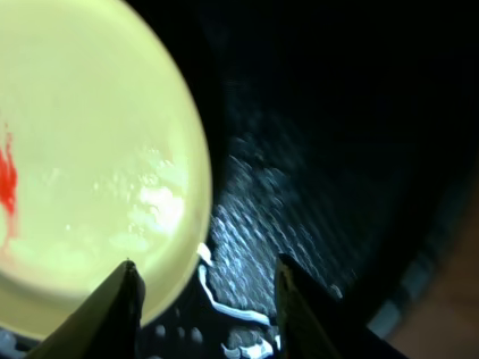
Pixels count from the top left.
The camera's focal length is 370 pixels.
How far is the yellow plate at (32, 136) from the end effector fingertips? Measure in meters. Reply in plain English. Distance is 0.122 m.
